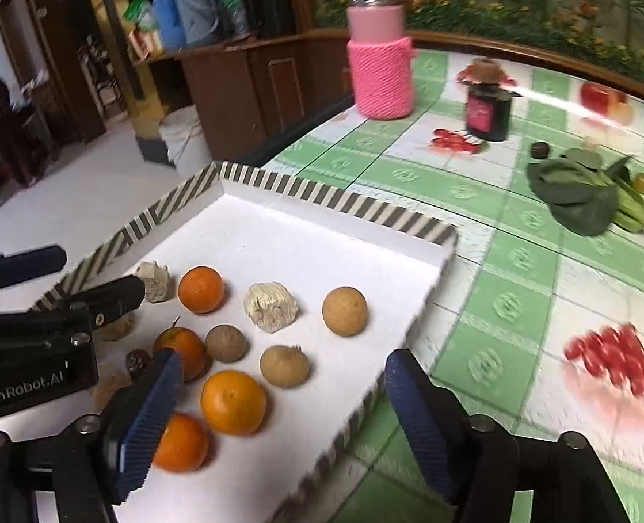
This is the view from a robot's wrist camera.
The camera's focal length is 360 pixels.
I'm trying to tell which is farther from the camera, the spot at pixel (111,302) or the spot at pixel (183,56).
the spot at pixel (183,56)
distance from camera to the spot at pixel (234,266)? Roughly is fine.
26 cm
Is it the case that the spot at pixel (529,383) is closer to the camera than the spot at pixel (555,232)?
yes
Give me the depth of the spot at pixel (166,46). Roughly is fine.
137 cm
